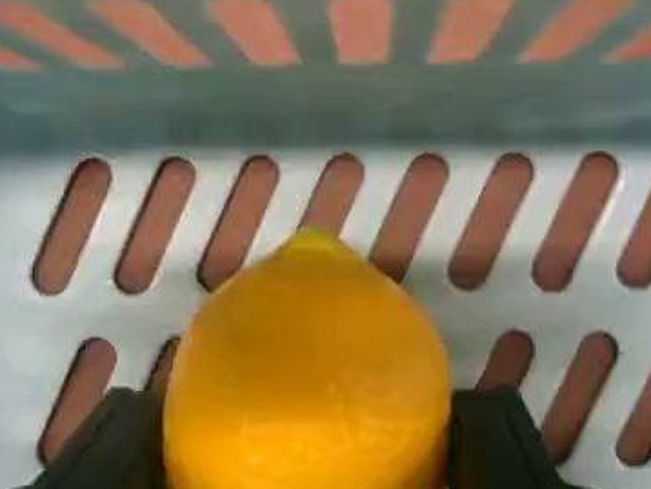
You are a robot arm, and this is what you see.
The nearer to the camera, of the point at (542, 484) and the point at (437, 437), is the point at (542, 484).
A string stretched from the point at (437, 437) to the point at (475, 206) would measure 6.9 cm.
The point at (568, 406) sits 18.4 cm from the camera.
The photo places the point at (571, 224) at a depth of 17.9 cm.
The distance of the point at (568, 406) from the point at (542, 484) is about 8.2 cm.
